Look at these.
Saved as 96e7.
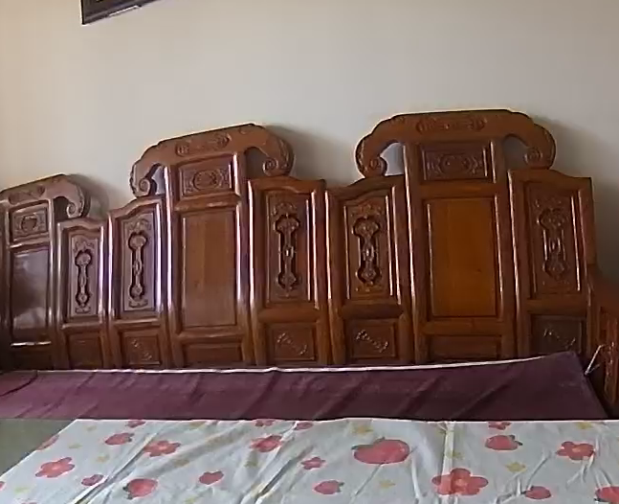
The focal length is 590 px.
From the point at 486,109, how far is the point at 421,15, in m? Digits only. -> 0.32
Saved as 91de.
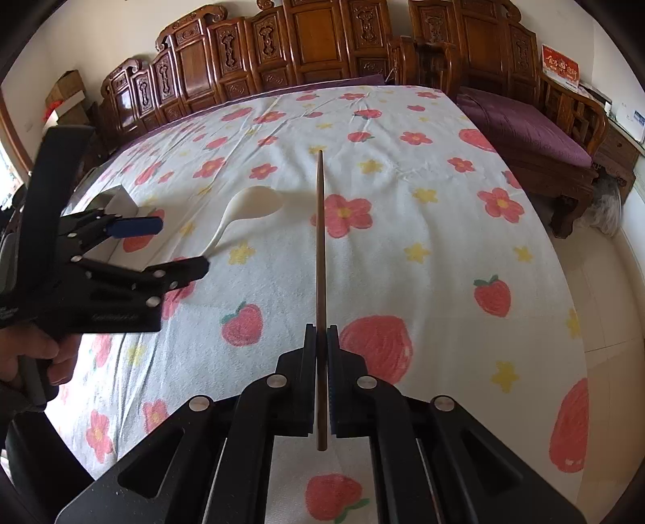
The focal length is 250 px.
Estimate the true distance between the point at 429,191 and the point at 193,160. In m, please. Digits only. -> 0.38
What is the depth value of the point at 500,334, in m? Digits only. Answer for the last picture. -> 0.14
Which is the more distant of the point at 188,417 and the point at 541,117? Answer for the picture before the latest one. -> point at 541,117
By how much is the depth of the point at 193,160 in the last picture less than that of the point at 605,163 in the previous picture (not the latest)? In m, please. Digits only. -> 1.06
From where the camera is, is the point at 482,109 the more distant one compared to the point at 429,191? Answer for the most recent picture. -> yes
